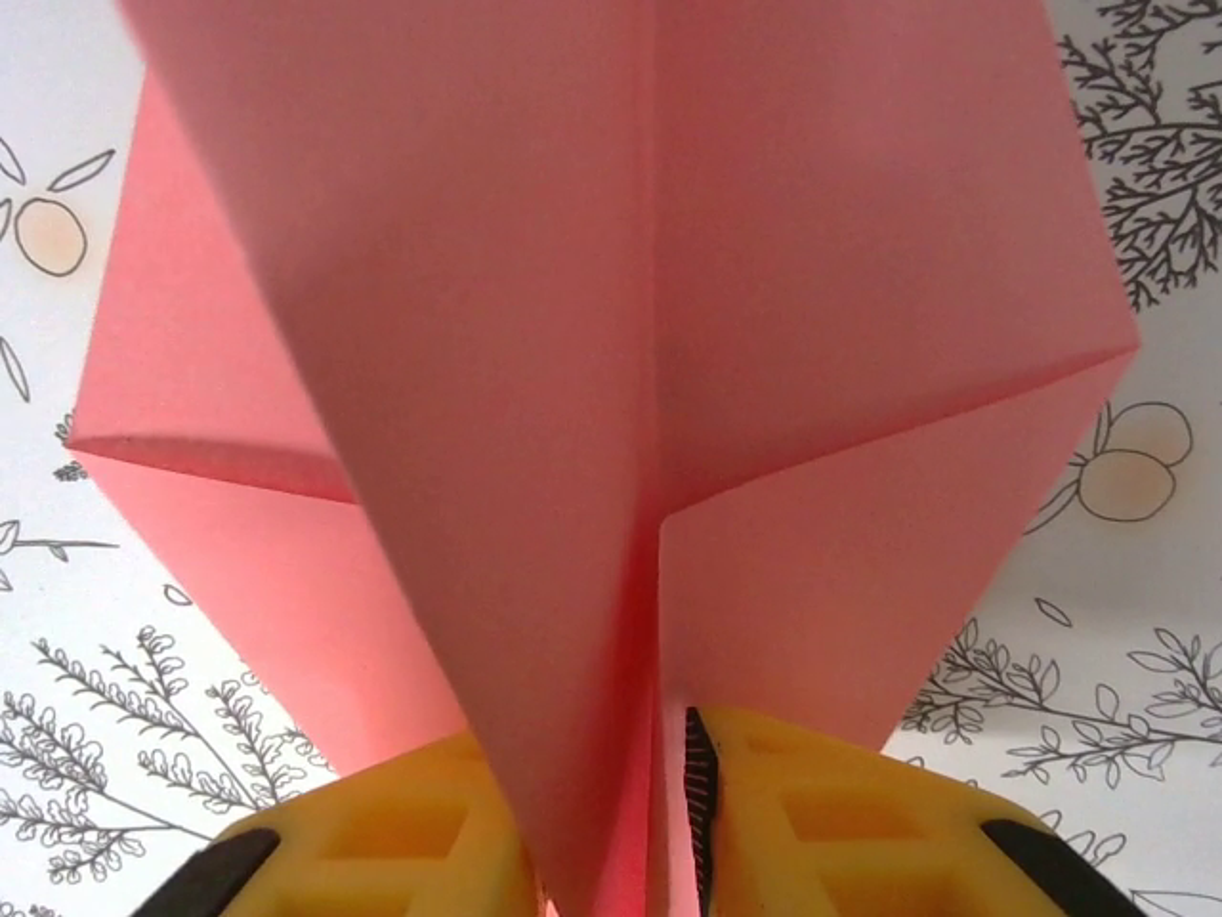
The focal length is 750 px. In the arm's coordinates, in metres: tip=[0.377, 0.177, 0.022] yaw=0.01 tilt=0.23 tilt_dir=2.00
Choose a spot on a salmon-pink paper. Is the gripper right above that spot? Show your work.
Salmon-pink paper: at (669, 342)
Where the gripper would land: (626, 742)
Offset right in the image ~ 0.005 m
Offset up in the image ~ 0.049 m
Image right, in the arm's axes = (cos(yaw), sin(yaw)) = (cos(0.01), sin(0.01)) = (1.000, 0.010)
Image up, in the arm's axes = (-sin(yaw), cos(yaw)) = (-0.010, 1.000)
Move = offset right * image right + offset up * image up = 0.005 * (1.000, 0.010) + 0.049 * (-0.010, 1.000) = (0.005, 0.049) m
Target = tip + move = (0.377, 0.177) + (0.005, 0.049) = (0.382, 0.226) m
Distance to move = sqrt(0.005**2 + 0.049**2) = 0.049 m
Lined up (within 0.02 m)? 0.049 >= 0.02, so no
